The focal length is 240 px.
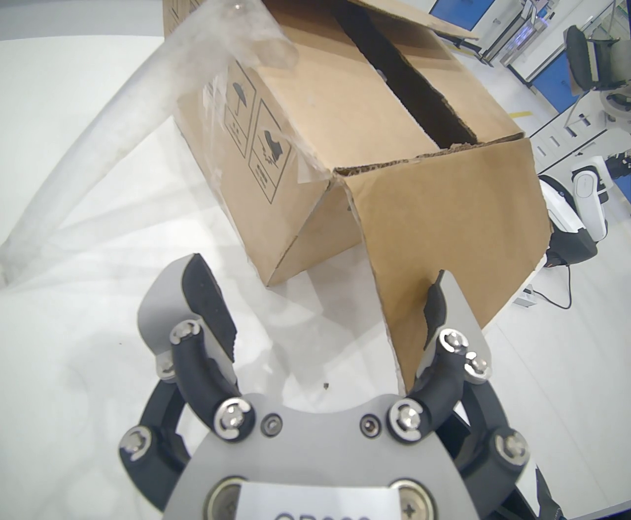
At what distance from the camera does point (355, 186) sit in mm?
104

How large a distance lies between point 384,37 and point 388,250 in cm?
23.9

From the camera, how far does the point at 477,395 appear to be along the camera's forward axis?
0.07m

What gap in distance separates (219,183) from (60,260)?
0.472ft

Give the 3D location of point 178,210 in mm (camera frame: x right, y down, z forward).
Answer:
(-143, -51, 233)

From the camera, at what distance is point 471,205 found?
16.4cm

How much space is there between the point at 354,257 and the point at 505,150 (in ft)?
0.60

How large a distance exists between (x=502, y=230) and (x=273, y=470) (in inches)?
8.84

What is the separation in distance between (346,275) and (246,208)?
0.14m

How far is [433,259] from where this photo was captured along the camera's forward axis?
13.6 cm

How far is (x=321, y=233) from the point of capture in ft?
0.55

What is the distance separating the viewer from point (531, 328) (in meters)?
1.40

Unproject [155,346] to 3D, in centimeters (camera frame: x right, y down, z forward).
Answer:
(-6.0, 3.2, 8.3)

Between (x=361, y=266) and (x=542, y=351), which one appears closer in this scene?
(x=361, y=266)

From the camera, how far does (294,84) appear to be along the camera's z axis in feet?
0.39

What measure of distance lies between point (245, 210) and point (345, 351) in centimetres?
17.1

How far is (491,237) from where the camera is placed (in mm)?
178

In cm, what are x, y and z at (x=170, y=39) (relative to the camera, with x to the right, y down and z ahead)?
(-7.4, -10.9, 10.7)

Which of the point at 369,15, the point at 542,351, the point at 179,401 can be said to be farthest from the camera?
the point at 542,351

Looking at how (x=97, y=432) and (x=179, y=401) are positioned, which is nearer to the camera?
(x=179, y=401)

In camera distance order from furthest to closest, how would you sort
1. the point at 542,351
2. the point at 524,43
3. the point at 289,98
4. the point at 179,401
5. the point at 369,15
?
1. the point at 524,43
2. the point at 542,351
3. the point at 369,15
4. the point at 289,98
5. the point at 179,401

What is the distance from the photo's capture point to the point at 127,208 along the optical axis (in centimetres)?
21.6

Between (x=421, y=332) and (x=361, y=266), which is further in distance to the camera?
(x=361, y=266)
